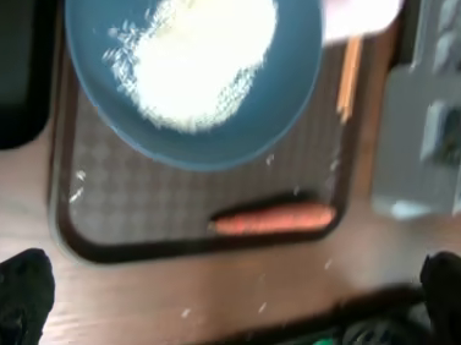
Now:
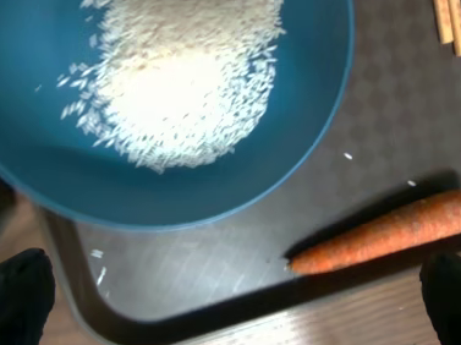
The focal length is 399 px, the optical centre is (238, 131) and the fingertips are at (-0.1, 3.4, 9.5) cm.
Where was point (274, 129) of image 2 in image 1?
[239, 127]
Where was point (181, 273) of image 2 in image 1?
[136, 211]
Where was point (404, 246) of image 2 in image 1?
[287, 227]
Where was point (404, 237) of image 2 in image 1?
[289, 221]
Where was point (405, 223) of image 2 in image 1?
[292, 211]
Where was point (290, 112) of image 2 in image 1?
[252, 119]
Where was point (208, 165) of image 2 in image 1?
[190, 136]
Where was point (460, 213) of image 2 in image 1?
[321, 214]
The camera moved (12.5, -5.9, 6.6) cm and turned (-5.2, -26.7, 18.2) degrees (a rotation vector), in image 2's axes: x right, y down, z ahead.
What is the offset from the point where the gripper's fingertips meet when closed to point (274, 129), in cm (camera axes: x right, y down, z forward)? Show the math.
Match in image 1: (239, 127)
Lens distortion: small
Without the rotation = (239, 127) rotated by (5.2, 26.7, -18.2) degrees = (429, 56)
Parallax in x = 429 - 274 = 155 px
Pixels from centre = 429 - 238 = 191 px
Depth = (focal length * move right - pixels from centre * move ahead) / parallax = (399 * 12.5 - 191 * 6.6) / 155 = (4987.5 - 1260.6) / 155 = 3726.9 / 155 = 24.0 cm
Right of the camera = (x - centre x) * depth / focal length = (274 - 238) * 24.0 / 399 = 2.2 cm
Down from the camera = (y - centre y) * depth / focal length = (129 - 131) * 24.0 / 399 = -0.1 cm
Offset = (right, down, depth) - fingertips = (2.2, -0.1, 24.0) - (-0.1, 3.4, 9.5) = (2.3, -3.5, 14.5) cm
Is that point where the fingertips would close? no
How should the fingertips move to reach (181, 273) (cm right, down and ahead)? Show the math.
Match in image 1: (136, 211)
Lens distortion: small
Without the rotation = (136, 211) rotated by (5.2, 26.7, -18.2) degrees = (347, 172)
Parallax in x = 347 - 181 = 166 px
Pixels from centre = 347 - 238 = 109 px
Depth = (focal length * move right - pixels from centre * move ahead) / parallax = (399 * 12.5 - 109 * 6.6) / 166 = (4987.5 - 719.4) / 166 = 4268.1 / 166 = 25.7 cm
Right of the camera = (x - centre x) * depth / focal length = (181 - 238) * 25.7 / 399 = -3.7 cm
Down from the camera = (y - centre y) * depth / focal length = (273 - 131) * 25.7 / 399 = 9.1 cm
Offset = (right, down, depth) - fingertips = (-3.7, 9.1, 25.7) - (-0.1, 3.4, 9.5) = (-3.6, 5.7, 16.2) cm
Is that point where the fingertips would close? no
